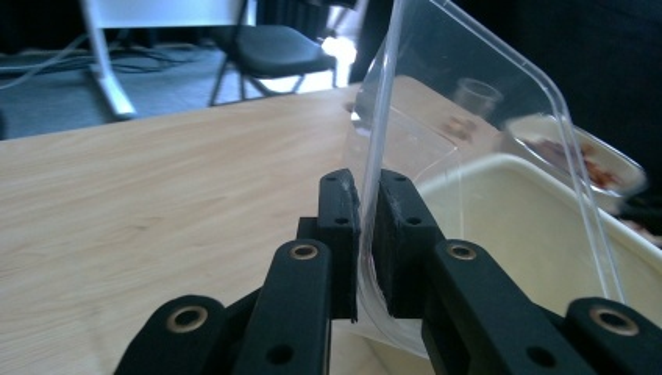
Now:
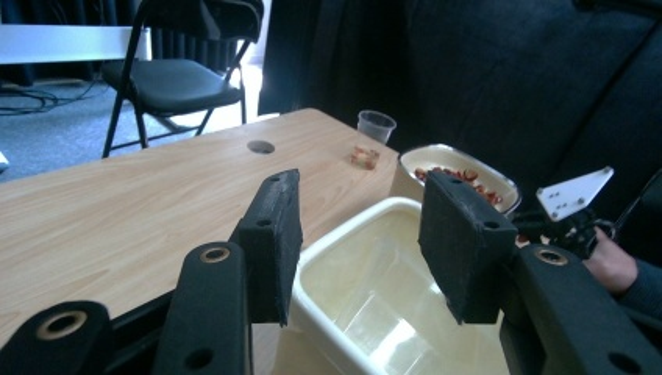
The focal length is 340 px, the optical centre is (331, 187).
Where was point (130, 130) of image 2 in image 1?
[229, 92]
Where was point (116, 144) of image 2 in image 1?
[217, 103]
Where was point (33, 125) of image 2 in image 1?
[153, 83]
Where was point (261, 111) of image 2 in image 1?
[352, 79]
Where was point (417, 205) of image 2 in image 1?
[528, 165]
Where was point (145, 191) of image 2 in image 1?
[255, 136]
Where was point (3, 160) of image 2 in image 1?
[131, 110]
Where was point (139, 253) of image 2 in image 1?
[250, 187]
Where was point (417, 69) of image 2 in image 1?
[523, 44]
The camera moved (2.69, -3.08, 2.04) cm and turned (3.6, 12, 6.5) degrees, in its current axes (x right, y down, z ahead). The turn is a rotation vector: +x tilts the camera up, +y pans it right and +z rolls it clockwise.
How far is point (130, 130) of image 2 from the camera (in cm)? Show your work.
In image 1: (229, 92)
Lens distortion: small
With the camera's turn undone = (229, 92) rotated by (-3.6, -12, -6.5) degrees = (137, 124)
Parallax in x = 137 - 130 = 7 px, too small to triangulate
Depth by eye ≈ 158.4 cm
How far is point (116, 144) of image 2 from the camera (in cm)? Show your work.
In image 1: (217, 103)
Lens distortion: small
With the camera's turn undone = (217, 103) rotated by (-3.6, -12, -6.5) degrees = (124, 137)
Parallax in x = 124 - 116 = 8 px, too small to triangulate
Depth by eye ≈ 147.1 cm
